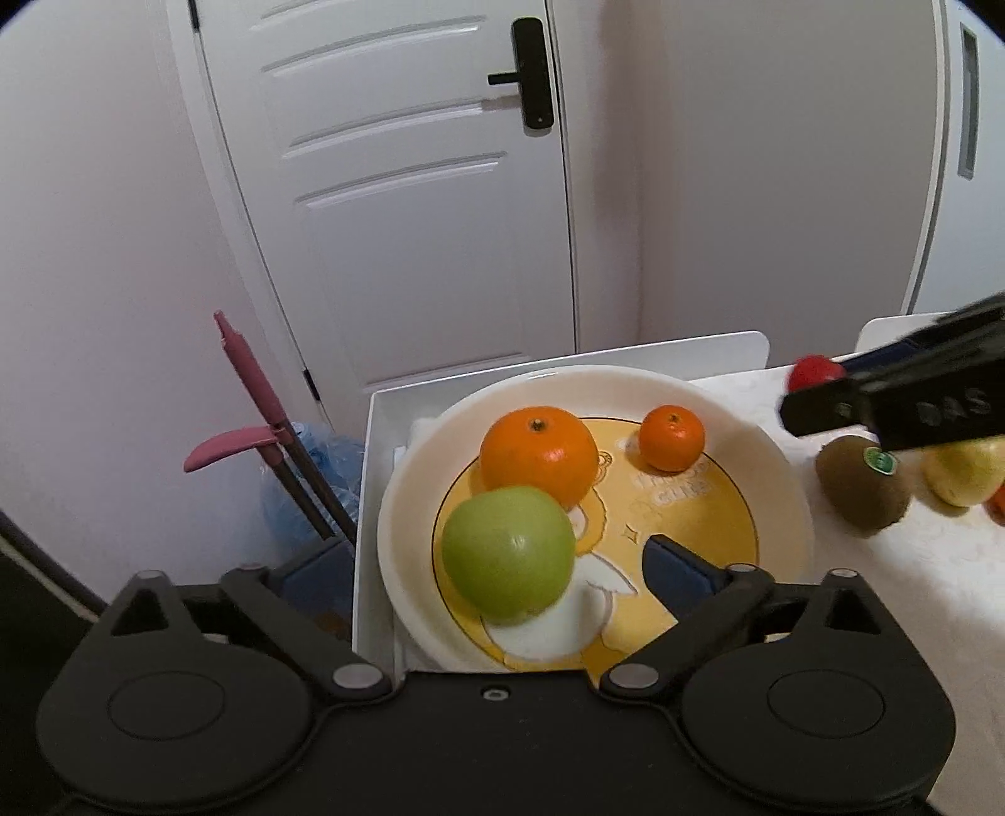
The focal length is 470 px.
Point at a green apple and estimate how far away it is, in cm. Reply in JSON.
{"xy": [510, 539], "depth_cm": 17.0}
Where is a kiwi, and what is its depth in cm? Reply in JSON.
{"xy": [863, 480], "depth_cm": 19.1}
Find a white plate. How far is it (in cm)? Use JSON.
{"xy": [741, 449], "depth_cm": 23.0}
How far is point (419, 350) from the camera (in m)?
1.26
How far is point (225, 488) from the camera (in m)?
0.84
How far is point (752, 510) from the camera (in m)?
0.21
